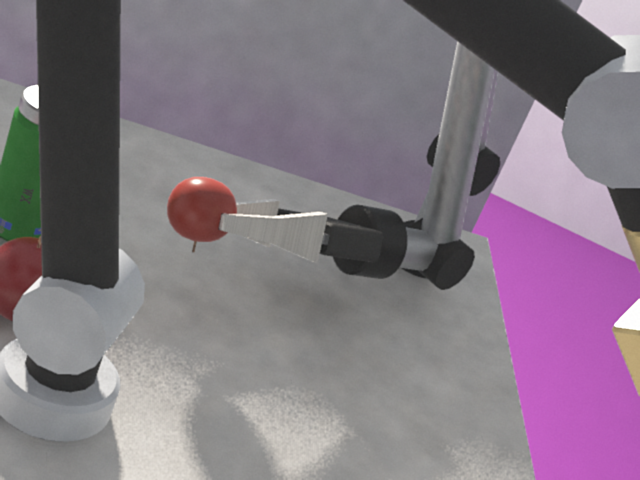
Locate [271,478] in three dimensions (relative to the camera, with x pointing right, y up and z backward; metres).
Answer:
(-0.038, -0.187, -0.996)

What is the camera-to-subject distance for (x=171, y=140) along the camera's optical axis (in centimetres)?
142.4

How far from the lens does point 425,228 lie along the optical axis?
1.261 m

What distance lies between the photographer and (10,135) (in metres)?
1.103

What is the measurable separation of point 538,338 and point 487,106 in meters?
1.946

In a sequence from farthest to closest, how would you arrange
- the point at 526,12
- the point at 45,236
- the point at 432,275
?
the point at 432,275 → the point at 45,236 → the point at 526,12

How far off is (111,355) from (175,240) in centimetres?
21.5

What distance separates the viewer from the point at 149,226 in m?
1.252

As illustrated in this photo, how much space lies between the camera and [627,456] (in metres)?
2.779

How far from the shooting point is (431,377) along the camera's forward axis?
1.198 m

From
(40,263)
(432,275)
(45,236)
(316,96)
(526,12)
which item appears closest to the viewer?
(526,12)

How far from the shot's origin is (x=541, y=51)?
0.733m

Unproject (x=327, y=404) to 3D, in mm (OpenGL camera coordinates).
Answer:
(7, -143, -1104)

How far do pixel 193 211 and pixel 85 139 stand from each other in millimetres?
231

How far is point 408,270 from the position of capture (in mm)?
1350

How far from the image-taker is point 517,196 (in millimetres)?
3703

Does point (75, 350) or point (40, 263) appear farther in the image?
point (40, 263)

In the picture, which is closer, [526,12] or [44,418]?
[526,12]

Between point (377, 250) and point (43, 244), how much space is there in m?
0.370

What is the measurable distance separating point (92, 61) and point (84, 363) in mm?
220

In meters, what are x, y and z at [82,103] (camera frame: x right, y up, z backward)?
(-0.157, 0.090, -0.839)

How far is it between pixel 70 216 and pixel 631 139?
1.252 feet

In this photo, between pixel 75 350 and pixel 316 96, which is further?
pixel 316 96
